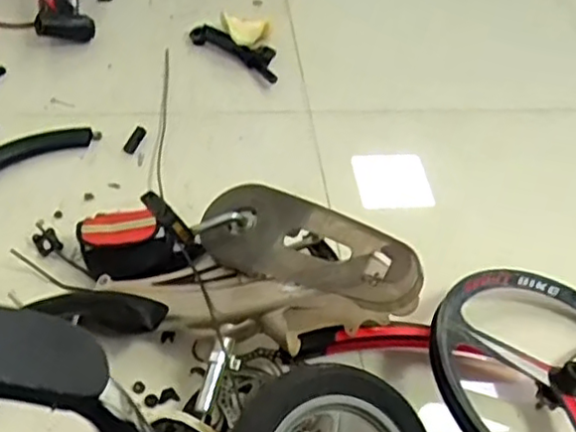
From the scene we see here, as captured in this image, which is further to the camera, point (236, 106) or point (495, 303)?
point (236, 106)

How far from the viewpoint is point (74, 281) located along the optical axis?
3.534 feet

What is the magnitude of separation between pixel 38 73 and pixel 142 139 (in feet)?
1.034

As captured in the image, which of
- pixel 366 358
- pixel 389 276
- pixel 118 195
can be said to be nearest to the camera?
pixel 389 276

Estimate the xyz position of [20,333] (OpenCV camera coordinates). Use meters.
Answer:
(-0.128, 0.056, 0.312)

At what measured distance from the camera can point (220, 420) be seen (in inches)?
36.74

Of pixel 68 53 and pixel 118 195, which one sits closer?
pixel 118 195

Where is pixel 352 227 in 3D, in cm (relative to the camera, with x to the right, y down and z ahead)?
(8.9, 1.7, 91.3)

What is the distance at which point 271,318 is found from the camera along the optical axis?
0.912m

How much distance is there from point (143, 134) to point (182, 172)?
0.123m

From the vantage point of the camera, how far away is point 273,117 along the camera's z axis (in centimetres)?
139.3

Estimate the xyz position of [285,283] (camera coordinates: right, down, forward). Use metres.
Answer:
(-0.003, 0.093, 0.904)

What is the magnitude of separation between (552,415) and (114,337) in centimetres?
66.1

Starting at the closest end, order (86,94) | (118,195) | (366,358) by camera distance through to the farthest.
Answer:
(366,358) → (118,195) → (86,94)

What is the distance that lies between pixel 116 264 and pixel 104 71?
56.6cm

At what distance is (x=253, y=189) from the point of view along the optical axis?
994 millimetres

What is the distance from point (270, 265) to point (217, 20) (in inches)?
31.72

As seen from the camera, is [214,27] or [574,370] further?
[214,27]

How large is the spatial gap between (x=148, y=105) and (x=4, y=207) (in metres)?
0.368

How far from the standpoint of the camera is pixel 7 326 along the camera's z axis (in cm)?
31.3

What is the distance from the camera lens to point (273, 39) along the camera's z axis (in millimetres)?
1543

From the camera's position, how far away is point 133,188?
47.81 inches

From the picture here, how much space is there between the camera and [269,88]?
4.674ft
